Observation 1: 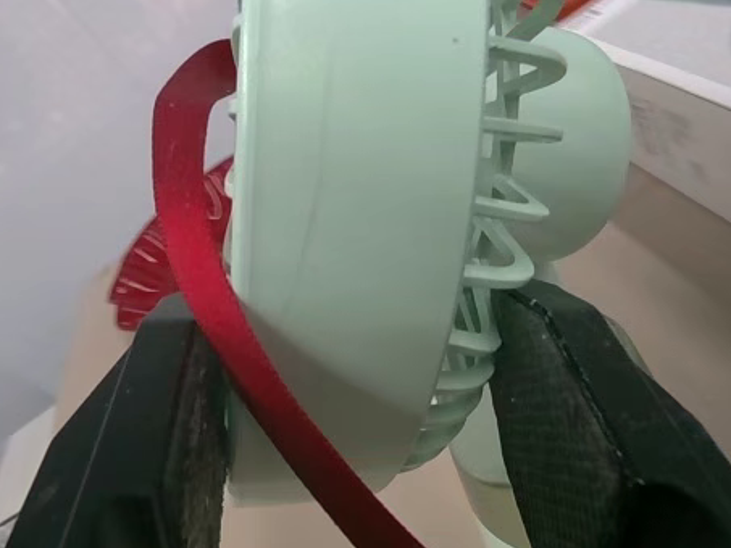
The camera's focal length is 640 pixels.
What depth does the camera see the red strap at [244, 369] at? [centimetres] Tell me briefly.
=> Maybe 6.8 cm.
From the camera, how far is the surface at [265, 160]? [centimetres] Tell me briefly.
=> Roughly 6.6 cm from the viewpoint.
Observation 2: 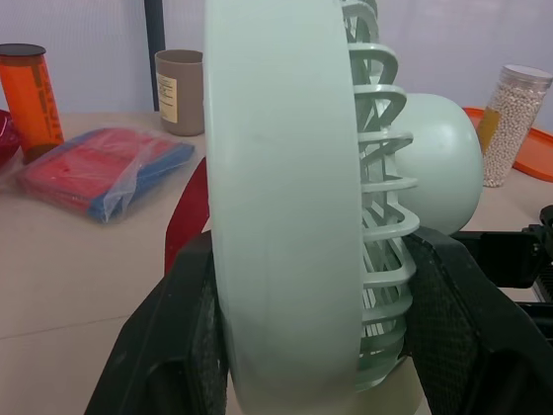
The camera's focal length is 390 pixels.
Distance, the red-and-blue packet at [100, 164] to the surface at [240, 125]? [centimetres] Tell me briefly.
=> About 37.8 cm, straight-line.
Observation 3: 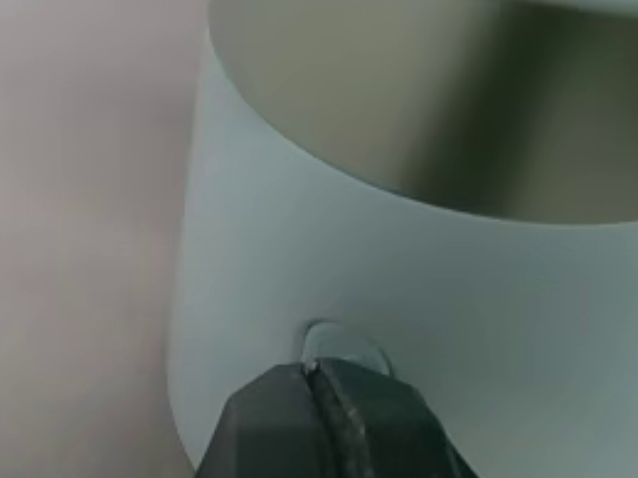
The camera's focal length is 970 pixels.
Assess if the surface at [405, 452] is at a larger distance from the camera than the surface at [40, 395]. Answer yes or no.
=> no
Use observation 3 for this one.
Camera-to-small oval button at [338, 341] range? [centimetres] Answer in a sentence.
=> That's 9.8 cm.
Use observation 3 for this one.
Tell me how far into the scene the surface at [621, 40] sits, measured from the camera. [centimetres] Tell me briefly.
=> 8.0 cm.
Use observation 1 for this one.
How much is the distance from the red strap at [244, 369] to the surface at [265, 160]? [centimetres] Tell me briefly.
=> 2.2 cm or so.
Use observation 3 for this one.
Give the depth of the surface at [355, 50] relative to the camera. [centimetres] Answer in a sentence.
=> It's roughly 8.5 cm from the lens.
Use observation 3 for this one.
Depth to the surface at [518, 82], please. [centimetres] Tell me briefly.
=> Estimated at 8.1 cm.
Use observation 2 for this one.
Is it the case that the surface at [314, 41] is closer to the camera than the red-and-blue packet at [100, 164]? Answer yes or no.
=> yes
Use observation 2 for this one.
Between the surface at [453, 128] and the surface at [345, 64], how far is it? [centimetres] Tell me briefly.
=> Roughly 6.5 cm.
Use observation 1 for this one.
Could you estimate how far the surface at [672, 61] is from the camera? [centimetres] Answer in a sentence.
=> It's 33.4 cm away.
